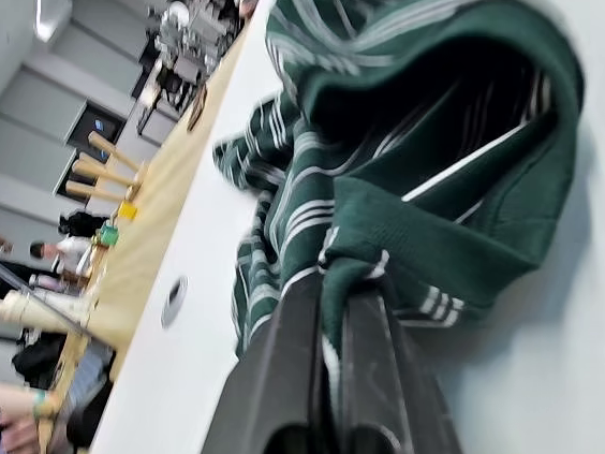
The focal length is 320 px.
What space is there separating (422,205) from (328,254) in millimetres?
36

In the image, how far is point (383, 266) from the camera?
0.075m

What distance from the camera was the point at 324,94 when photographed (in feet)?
0.443

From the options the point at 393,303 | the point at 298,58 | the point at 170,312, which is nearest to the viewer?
the point at 393,303

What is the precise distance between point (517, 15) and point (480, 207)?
5.8 cm

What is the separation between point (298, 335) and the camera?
63 mm

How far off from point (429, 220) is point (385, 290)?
0.069 feet

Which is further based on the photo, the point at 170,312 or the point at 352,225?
the point at 170,312

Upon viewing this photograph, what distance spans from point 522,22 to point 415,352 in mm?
100

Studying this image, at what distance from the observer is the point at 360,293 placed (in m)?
0.071

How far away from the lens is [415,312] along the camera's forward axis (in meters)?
0.080

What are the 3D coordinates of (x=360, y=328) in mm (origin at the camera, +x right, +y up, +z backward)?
(11, -20, -62)

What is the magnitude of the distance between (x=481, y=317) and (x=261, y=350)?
0.191 feet

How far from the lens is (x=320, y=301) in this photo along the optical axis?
7.1 centimetres

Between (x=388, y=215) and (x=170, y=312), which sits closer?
(x=388, y=215)

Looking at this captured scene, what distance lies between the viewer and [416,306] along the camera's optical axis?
79mm

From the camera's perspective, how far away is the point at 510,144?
0.296 ft

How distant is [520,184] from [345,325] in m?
0.065

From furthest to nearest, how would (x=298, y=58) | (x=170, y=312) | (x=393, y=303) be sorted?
(x=170, y=312) > (x=298, y=58) > (x=393, y=303)

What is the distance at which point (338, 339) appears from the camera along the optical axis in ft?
0.214

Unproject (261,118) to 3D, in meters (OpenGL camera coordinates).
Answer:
(-0.032, 0.085, -0.263)

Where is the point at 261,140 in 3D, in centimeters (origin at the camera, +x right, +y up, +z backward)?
(-3.2, 6.8, -26.4)
